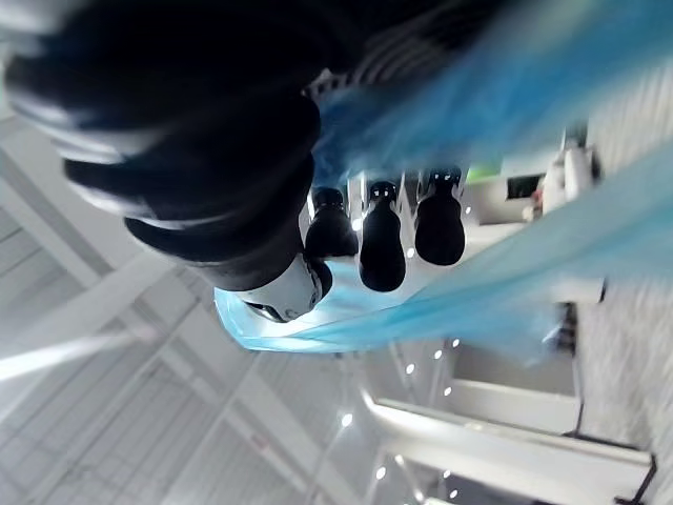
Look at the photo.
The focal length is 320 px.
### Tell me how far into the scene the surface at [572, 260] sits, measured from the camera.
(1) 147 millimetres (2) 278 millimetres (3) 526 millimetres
(1) 147 millimetres

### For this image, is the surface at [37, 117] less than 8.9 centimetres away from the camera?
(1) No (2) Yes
(2) Yes

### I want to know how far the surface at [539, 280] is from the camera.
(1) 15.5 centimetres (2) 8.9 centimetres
(1) 15.5 centimetres

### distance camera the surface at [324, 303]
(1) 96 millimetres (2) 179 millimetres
(2) 179 millimetres

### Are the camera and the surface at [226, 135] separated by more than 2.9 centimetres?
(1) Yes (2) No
(1) Yes

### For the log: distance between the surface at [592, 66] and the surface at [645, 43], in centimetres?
1.0 centimetres

